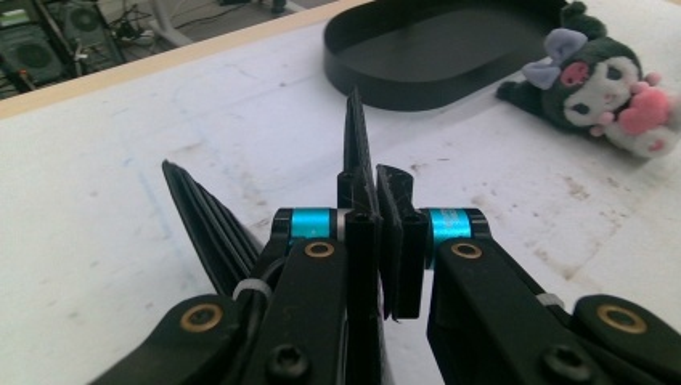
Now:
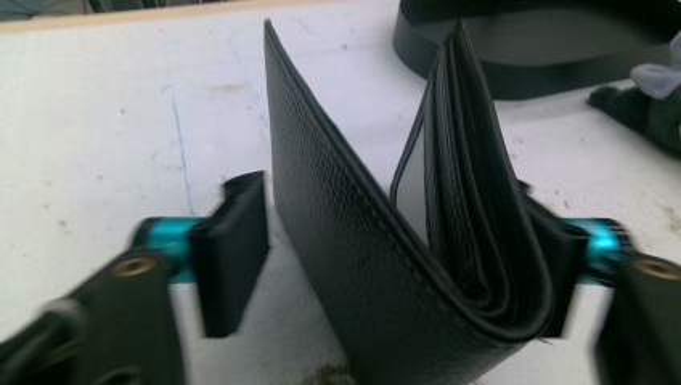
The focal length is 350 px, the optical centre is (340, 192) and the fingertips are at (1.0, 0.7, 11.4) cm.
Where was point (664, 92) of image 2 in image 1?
[547, 83]
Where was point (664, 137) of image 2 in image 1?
[555, 118]
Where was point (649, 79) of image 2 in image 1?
[535, 74]
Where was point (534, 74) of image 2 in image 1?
[448, 83]
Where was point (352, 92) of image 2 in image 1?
[300, 128]
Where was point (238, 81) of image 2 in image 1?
[194, 139]
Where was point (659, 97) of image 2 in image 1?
[545, 88]
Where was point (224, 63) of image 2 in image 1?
[176, 124]
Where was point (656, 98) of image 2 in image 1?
[543, 89]
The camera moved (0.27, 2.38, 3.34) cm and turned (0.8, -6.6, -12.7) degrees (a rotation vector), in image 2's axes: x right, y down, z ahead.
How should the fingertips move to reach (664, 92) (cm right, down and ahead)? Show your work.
In image 1: (547, 83)
Lens distortion: small
Without the rotation = (547, 83) rotated by (-0.8, 6.6, 12.7) degrees = (625, 136)
Disparity in y = 136 - 92 = 44 px
Pixels from centre = 136 - 192 = -56 px
Depth = (focal length * move down - pixels from centre * move ahead) / disparity = (350 * 2.38 - (-56) * 3.34) / 44 = (833 - (-187.04)) / 44 = 1020.04 / 44 = 23.2 cm
Right of the camera = (x - centre x) * depth / focal length = (664 - 340) * 23.2 / 350 = 21.5 cm
Down from the camera = (y - centre y) * depth / focal length = (92 - 192) * 23.2 / 350 = -6.6 cm
Offset = (right, down, depth) - fingertips = (21.5, -6.6, 23.2) - (1.0, 0.7, 11.4) = (20.5, -7.3, 11.8) cm
Would the fingertips close on that exact spot? no
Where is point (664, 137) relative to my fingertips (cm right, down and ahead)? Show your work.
In image 1: (555, 118)
Lens distortion: small
Without the rotation = (555, 118) rotated by (-0.8, 6.6, 12.7) degrees = (626, 175)
Disparity in x = 626 - 664 = -38 px
Pixels from centre = 626 - 340 = 286 px
Depth = (focal length * move right - pixels from centre * move ahead) / disparity = (350 * 0.27 - 286 * 3.34) / (-38) = (94.5 - 955.24) / (-38) = -860.74 / (-38) = 22.7 cm
Right of the camera: about 21.2 cm
Down from the camera: about -3.6 cm
Offset = (right, down, depth) - fingertips = (21.2, -3.6, 22.7) - (1.0, 0.7, 11.4) = (20.2, -4.3, 11.3) cm
Would the fingertips close on that exact spot? no
